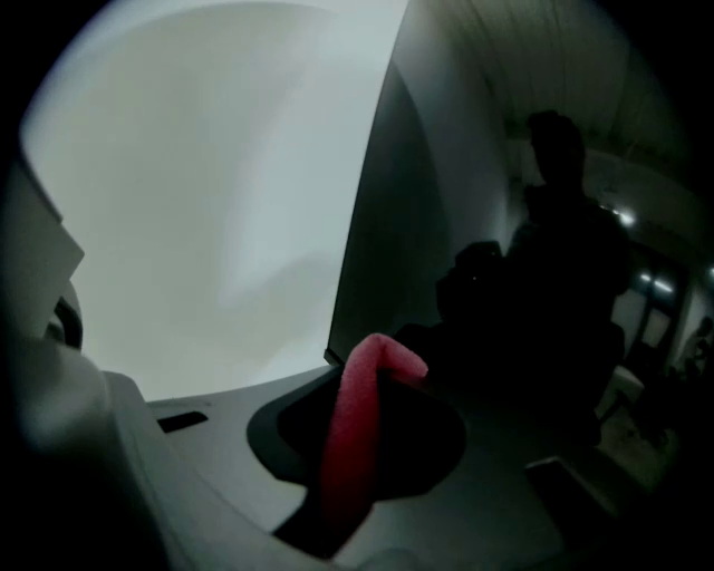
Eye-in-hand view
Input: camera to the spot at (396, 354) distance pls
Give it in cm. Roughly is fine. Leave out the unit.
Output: 11
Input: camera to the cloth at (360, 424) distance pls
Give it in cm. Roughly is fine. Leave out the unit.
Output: 7
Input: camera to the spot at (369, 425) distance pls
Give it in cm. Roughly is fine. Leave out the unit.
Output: 7
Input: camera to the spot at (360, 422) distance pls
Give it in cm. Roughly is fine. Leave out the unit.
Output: 7
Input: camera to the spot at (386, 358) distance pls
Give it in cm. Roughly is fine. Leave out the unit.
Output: 11
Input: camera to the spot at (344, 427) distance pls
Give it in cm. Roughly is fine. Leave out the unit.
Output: 7
